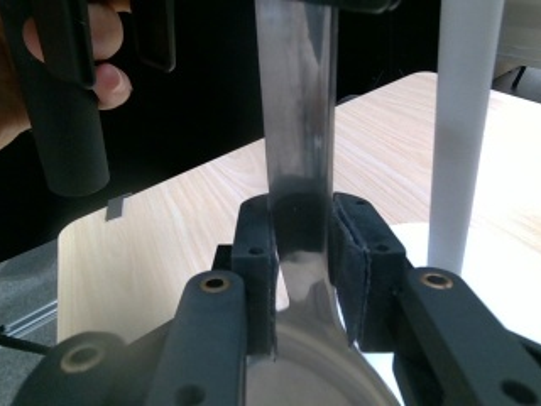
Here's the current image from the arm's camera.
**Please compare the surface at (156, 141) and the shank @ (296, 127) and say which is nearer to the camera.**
The shank @ (296, 127)

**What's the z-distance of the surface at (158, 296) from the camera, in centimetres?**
Around 34.7 cm

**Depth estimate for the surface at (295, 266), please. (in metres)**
Around 0.107 m

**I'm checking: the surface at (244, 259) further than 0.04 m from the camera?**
Yep

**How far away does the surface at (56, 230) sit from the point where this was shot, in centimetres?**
Around 141.7 cm

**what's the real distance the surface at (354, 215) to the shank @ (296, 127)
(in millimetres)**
Around 28 mm

